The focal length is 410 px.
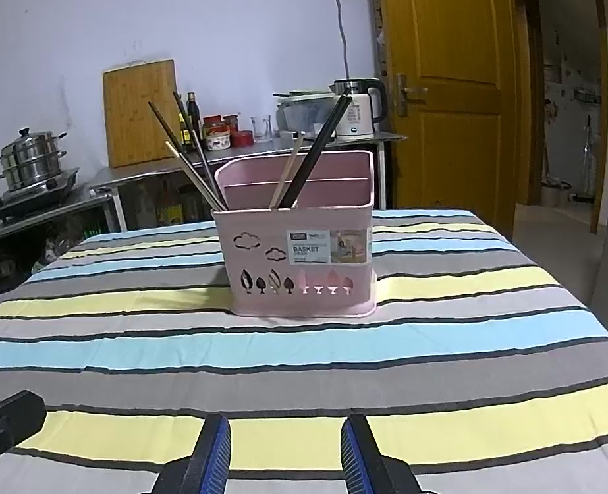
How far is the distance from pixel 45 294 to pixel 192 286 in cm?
23.5

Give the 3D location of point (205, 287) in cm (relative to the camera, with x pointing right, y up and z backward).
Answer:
(-11.3, -4.5, -45.6)

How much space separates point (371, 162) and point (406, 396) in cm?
21.6

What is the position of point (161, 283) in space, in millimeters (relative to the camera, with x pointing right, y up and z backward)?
(-174, -41, -474)

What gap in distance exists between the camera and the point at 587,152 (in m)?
3.252

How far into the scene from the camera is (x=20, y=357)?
34.4 cm

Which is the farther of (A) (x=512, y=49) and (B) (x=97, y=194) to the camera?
(A) (x=512, y=49)

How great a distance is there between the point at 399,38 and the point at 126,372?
5.539ft

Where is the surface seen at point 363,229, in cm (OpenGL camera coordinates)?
(5.2, 1.6, -34.9)

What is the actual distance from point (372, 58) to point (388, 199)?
762 mm

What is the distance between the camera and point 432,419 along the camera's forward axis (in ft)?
0.798

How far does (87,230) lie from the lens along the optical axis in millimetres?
1291

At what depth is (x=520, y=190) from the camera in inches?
123.11

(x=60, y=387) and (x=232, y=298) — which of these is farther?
(x=232, y=298)

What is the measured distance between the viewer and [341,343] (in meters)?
0.332

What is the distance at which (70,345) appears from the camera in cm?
36.1

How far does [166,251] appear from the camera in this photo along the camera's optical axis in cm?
58.2

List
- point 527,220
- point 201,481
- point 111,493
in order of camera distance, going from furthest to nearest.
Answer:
1. point 527,220
2. point 111,493
3. point 201,481

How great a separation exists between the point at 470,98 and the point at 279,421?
75.02 inches

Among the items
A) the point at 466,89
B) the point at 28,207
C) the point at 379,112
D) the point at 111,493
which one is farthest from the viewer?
the point at 466,89

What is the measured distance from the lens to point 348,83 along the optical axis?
145.7 centimetres

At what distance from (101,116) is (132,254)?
1292 mm

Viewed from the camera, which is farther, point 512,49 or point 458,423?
point 512,49
